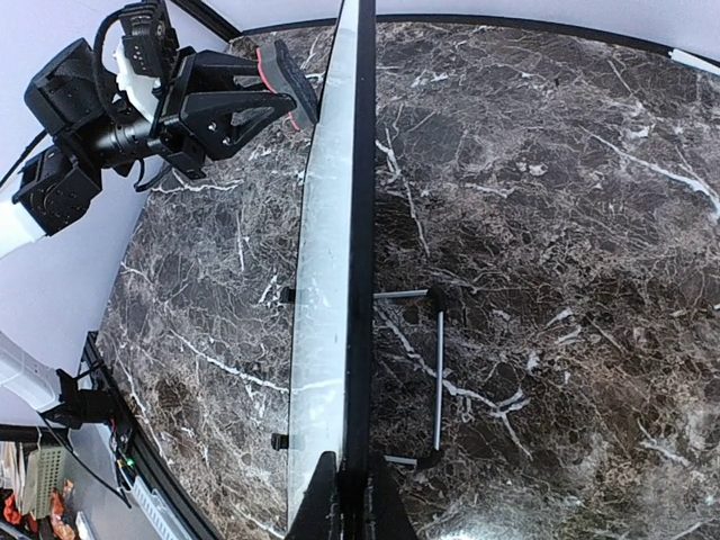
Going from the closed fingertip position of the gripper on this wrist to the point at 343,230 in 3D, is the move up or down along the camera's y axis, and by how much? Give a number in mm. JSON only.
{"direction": "up", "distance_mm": 63}

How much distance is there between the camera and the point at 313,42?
20.30 inches

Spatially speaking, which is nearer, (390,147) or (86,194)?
(86,194)

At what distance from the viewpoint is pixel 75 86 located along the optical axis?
0.231 metres

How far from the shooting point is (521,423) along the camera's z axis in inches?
10.49

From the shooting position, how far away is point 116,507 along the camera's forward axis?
53.8cm

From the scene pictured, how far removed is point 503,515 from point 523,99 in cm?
37.3

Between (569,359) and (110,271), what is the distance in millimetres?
824

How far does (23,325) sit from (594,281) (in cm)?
92.2

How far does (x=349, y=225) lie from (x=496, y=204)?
0.261m

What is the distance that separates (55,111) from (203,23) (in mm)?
572

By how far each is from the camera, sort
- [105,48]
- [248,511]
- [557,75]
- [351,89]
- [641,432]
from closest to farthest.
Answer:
[351,89], [641,432], [557,75], [248,511], [105,48]

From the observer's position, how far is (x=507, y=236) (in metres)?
0.307

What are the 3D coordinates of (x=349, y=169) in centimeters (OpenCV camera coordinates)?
(0.0, -2.8, 10.3)

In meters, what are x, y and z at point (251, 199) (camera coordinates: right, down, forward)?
(-0.130, -0.094, 0.493)

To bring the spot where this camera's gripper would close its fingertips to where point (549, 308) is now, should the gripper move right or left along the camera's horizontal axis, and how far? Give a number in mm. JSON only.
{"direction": "right", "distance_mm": 157}

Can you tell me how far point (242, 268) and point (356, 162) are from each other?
0.399 m

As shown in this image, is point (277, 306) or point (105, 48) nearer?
point (277, 306)

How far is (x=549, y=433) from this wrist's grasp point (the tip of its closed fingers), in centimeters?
23.3

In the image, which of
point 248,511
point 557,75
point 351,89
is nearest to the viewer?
point 351,89

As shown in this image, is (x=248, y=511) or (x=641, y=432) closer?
(x=641, y=432)

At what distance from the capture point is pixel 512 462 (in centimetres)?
26.1

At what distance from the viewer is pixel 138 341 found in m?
0.579

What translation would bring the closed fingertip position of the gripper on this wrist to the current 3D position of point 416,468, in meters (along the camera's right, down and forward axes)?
(0.058, 0.119, 0.207)

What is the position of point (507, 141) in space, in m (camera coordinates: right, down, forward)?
(0.147, -0.120, 0.324)

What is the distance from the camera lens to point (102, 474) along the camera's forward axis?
583 mm

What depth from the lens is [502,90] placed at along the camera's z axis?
0.336 m
